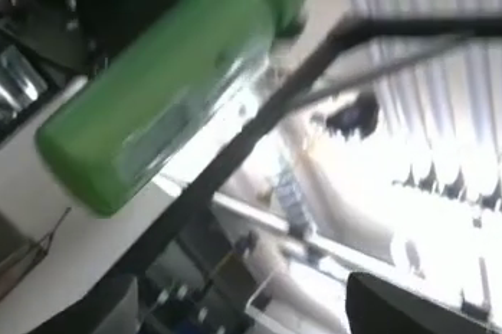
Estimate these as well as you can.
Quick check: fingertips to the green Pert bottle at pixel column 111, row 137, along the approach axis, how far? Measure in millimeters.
Approximately 20 mm.

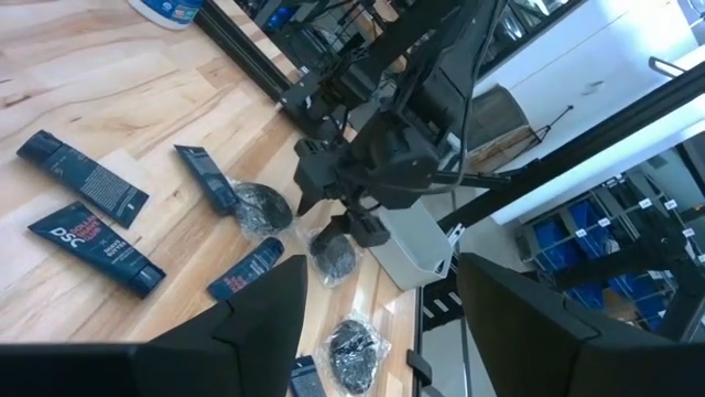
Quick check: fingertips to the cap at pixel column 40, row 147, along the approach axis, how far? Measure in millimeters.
Approximately 197 mm.

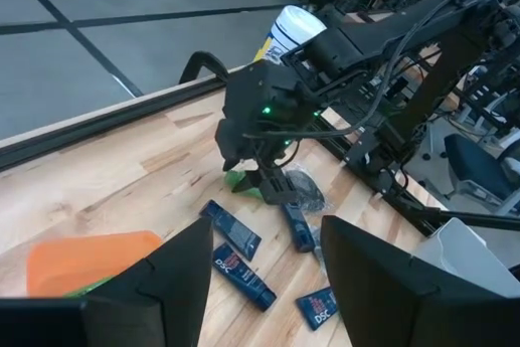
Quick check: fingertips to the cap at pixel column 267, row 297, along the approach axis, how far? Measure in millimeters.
Approximately 242 mm.

